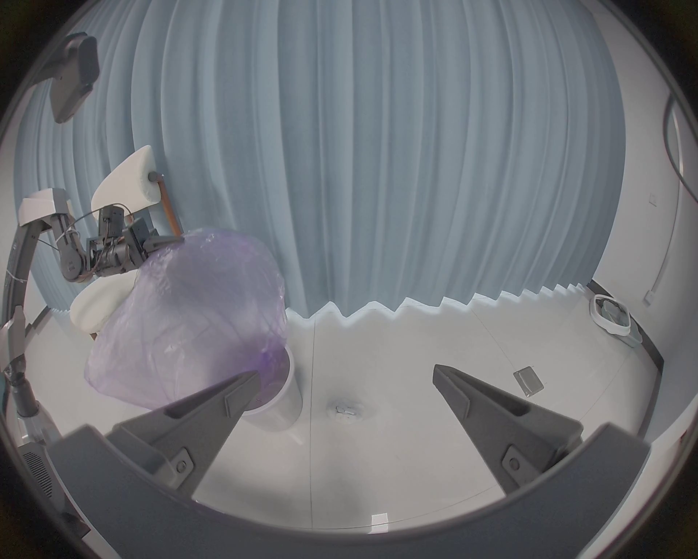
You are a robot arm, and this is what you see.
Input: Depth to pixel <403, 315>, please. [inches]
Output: 31.8 inches
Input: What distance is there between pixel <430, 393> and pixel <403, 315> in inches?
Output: 14.2 inches
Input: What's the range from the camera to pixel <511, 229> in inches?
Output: 24.3 inches
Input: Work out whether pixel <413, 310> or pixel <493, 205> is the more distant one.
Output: Pixel <413, 310>
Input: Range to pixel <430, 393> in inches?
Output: 20.0 inches
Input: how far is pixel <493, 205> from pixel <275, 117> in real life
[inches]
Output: 30.7 inches
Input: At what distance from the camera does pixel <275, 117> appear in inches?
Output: 15.1 inches
